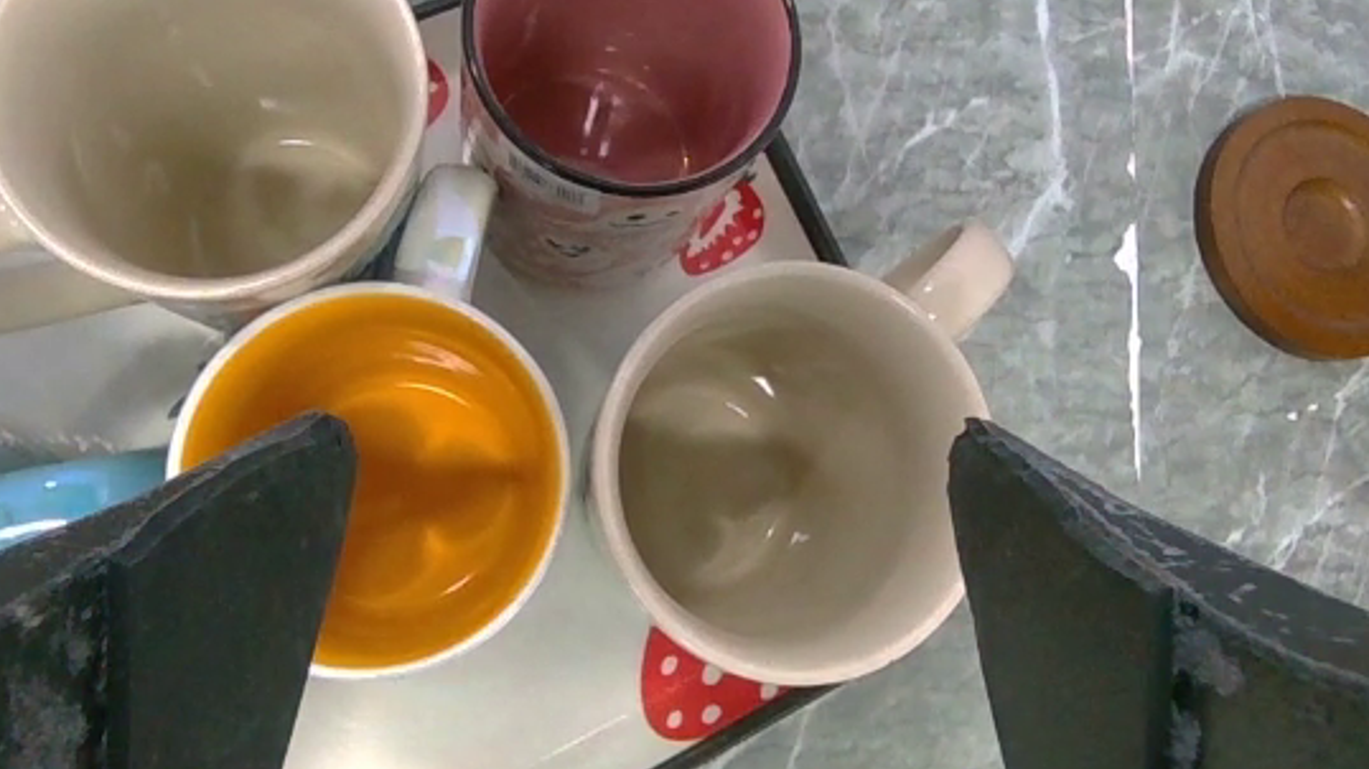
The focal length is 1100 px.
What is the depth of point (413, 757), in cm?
34.1
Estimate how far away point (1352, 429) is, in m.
0.437
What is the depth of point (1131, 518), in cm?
10.6
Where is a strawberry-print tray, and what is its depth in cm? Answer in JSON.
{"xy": [456, 762], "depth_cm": 34.3}
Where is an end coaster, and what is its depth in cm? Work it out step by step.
Position in the image: (1316, 215)
Opposite edges: (1319, 98), (1319, 357)
Apparent span = 357 − 98 = 259 px
Actual span ≈ 10.9 cm
Depth = focal length × actual span / apparent span = 1100 × 10.9 / 259 = 46.3 cm
